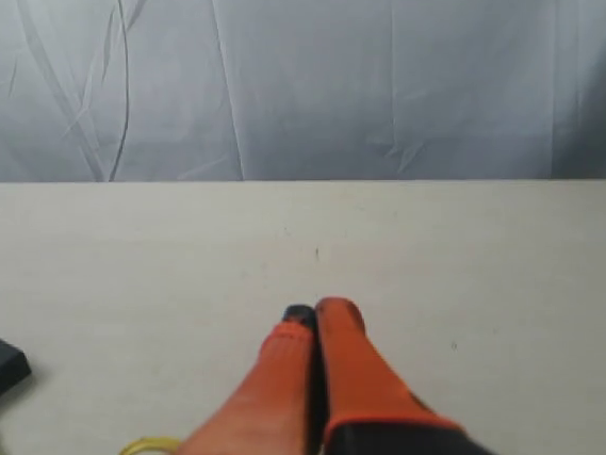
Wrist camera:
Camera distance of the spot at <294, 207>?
Around 654 millimeters.
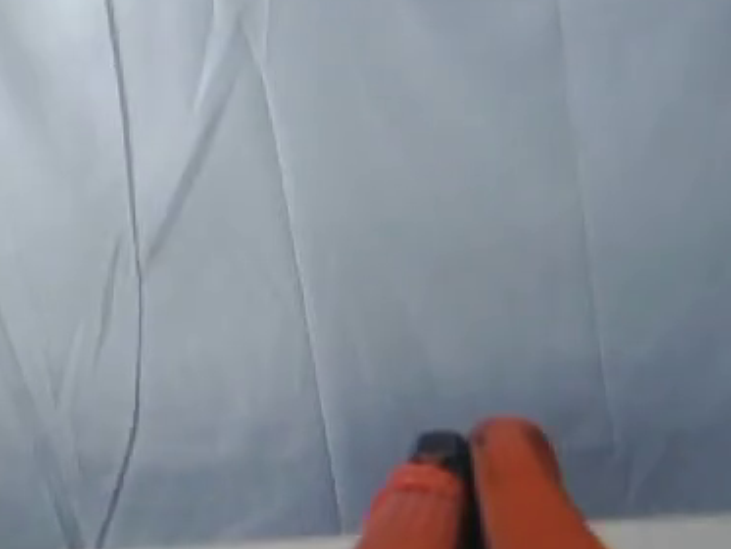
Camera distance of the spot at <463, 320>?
Around 805 millimeters.
